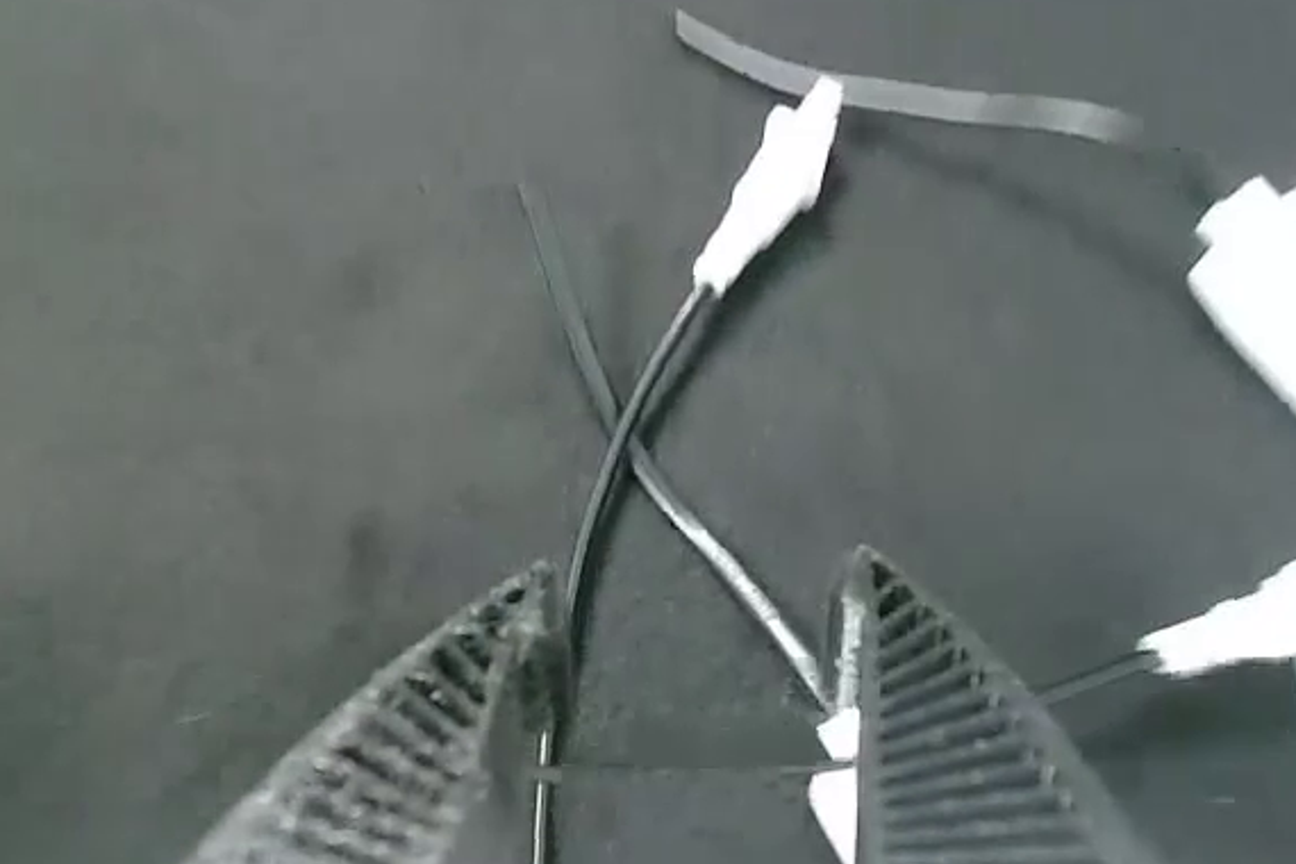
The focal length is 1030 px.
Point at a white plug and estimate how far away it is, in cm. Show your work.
Location: (778, 185)
Endpoints: (725, 293), (829, 81)
Apparent size = sqrt((829 - 725)^2 + (293 - 81)^2) = 236 px
Physical size: about 5.4 cm
Depth = focal length * physical size / apparent size = 1030 * 5.4 / 236 = 23.6 cm
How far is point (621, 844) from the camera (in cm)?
19.9
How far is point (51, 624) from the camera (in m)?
0.213
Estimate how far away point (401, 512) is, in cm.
21.8
